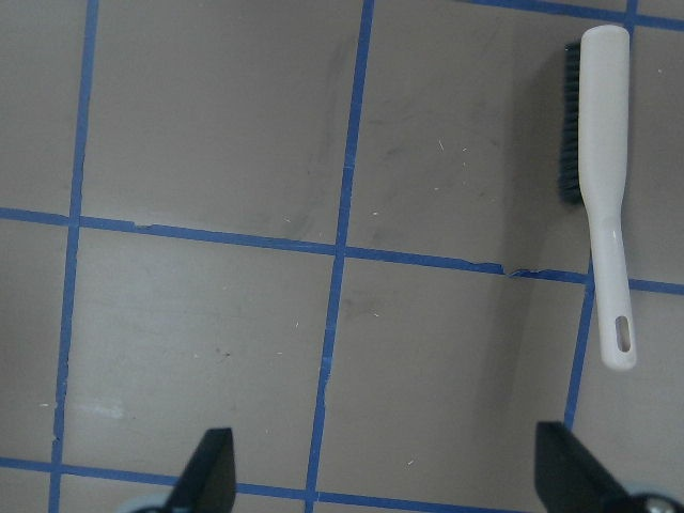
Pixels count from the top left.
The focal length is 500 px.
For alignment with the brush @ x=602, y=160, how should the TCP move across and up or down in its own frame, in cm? To line the gripper up with the brush @ x=602, y=160 in its own frame, it should move 19.5 cm to the right and 11.1 cm up.
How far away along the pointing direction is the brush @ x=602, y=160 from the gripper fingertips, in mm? The gripper's remaining advance to be level with the brush @ x=602, y=160 is 256 mm.
